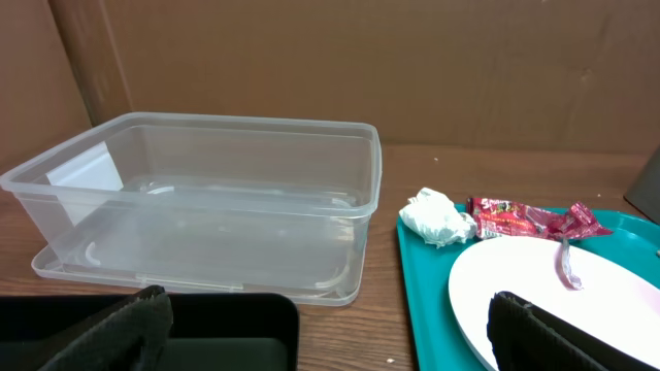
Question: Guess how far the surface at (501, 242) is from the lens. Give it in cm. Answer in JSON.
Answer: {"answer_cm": 33.0}

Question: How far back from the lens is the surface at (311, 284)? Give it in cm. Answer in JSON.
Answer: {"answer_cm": 29.4}

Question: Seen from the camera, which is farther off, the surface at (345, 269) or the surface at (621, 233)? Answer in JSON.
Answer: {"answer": "surface at (621, 233)"}

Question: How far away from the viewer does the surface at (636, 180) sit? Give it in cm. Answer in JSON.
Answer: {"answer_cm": 44.7}

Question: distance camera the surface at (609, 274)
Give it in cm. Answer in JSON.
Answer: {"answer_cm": 30.6}

